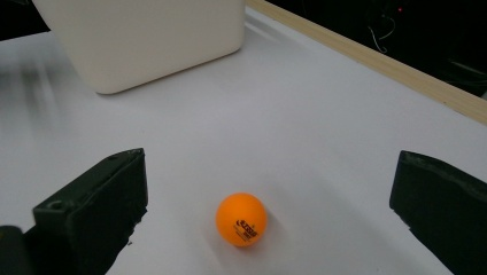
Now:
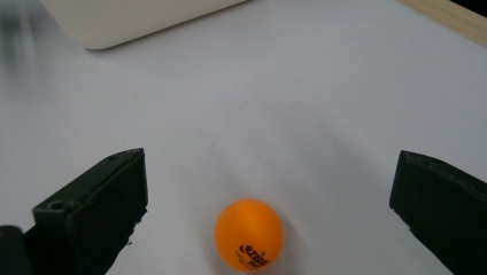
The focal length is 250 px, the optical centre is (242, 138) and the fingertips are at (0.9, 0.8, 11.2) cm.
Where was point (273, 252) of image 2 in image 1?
[261, 227]
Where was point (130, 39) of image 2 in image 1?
[135, 85]
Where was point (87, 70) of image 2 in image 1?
[99, 110]
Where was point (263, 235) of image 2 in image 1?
[253, 214]
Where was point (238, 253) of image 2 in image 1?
[235, 227]
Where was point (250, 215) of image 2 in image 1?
[243, 201]
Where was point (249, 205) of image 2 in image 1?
[242, 195]
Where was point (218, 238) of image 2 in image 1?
[219, 221]
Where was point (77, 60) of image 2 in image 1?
[90, 102]
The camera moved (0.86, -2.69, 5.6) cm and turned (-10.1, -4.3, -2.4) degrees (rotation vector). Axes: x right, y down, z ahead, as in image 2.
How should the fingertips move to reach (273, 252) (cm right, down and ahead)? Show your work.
Match in image 1: (261, 227)
Lens distortion: small
With the camera's turn undone = (261, 227) rotated by (10.1, 4.3, 2.4) degrees = (276, 181)
Disparity in y = 181 - 252 = -71 px
Pixels from centre = 181 - 138 = 43 px
Depth = (focal length * move down - pixels from centre * move ahead) / disparity = (250 * (-2.69) - 43 * 5.6) / (-71) = (-672.5 - 240.8) / (-71) = -913.3 / (-71) = 12.9 cm
Right of the camera = (x - centre x) * depth / focal length = (273 - 242) * 12.9 / 250 = 1.6 cm
Down from the camera = (y - centre y) * depth / focal length = (252 - 138) * 12.9 / 250 = 5.9 cm
Offset = (right, down, depth) - fingertips = (1.6, 5.9, 12.9) - (0.9, 0.8, 11.2) = (0.7, 5.1, 1.7) cm
Would closing now pinch that exact spot? no
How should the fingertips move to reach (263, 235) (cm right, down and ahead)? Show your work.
Match in image 1: (253, 214)
Lens distortion: small
With the camera's turn undone = (253, 214) rotated by (10.1, 4.3, 2.4) degrees = (269, 169)
Disparity in y = 169 - 235 = -66 px
Pixels from centre = 169 - 138 = 31 px
Depth = (focal length * move down - pixels from centre * move ahead) / disparity = (250 * (-2.69) - 31 * 5.6) / (-66) = (-672.5 - 173.6) / (-66) = -846.1 / (-66) = 12.8 cm
Right of the camera = (x - centre x) * depth / focal length = (263 - 242) * 12.8 / 250 = 1.1 cm
Down from the camera = (y - centre y) * depth / focal length = (235 - 138) * 12.8 / 250 = 5.0 cm
Offset = (right, down, depth) - fingertips = (1.1, 5.0, 12.8) - (0.9, 0.8, 11.2) = (0.2, 4.2, 1.6) cm
Would closing now pinch that exact spot? no
